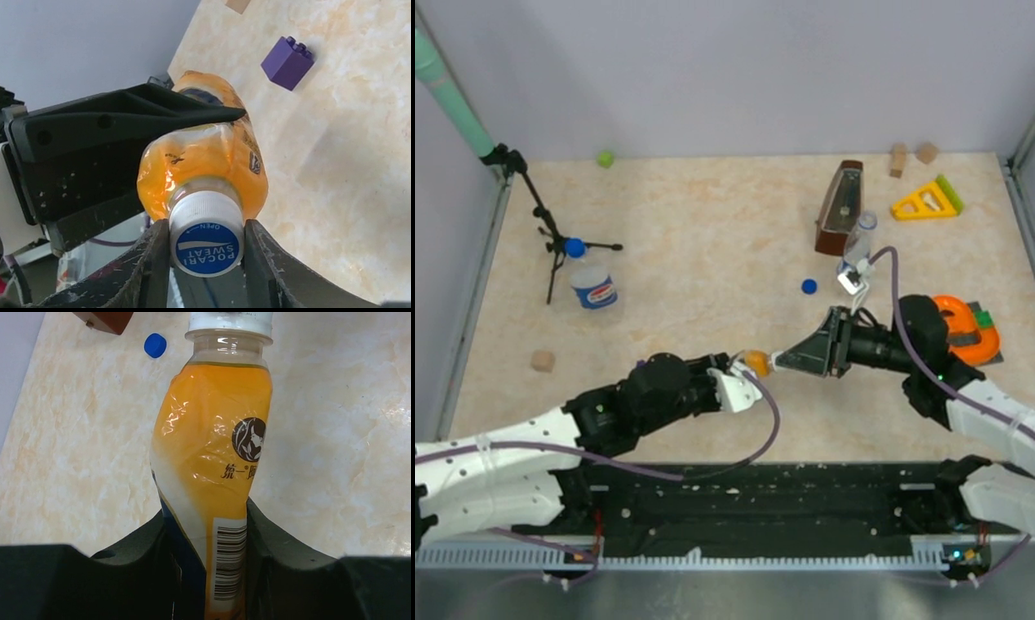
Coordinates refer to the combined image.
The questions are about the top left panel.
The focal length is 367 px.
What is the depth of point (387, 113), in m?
0.293
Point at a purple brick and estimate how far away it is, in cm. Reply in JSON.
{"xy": [287, 62], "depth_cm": 36.7}
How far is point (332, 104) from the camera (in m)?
0.343
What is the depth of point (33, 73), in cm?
68.2
